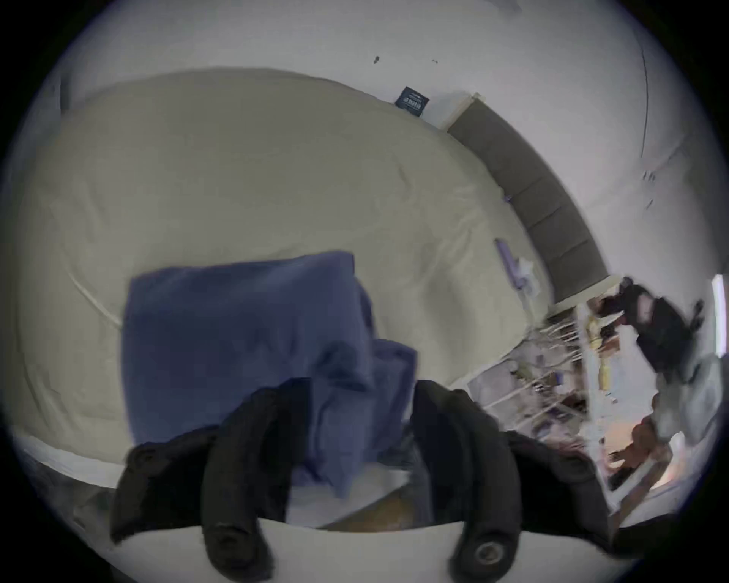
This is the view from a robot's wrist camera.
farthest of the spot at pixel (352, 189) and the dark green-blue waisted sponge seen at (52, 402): Can't see any dark green-blue waisted sponge.
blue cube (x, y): Can't see any blue cube.
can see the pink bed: No.
